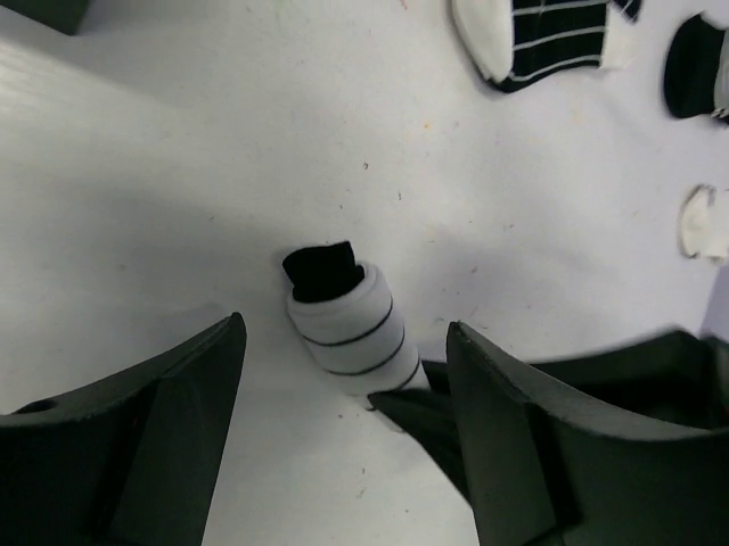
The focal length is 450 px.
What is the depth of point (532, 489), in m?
0.074
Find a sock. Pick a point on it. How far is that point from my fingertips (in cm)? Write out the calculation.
Where the fingertips would meet: at (345, 329), depth ≈ 14.9 cm
Sock: at (353, 330), depth ≈ 17.0 cm
Ahead = object depth − fingertip depth = 17.0 − 14.9 = 2.1 cm
Right of the fingertips ≈ 0.2 cm
Down from the fingertips ≈ 0.3 cm
Total distance = √(ahead² + right² + down²) = √(2.1² + 0.2² + 0.3²) = 2.1 cm
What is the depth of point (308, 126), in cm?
18.6
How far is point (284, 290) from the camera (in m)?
0.195
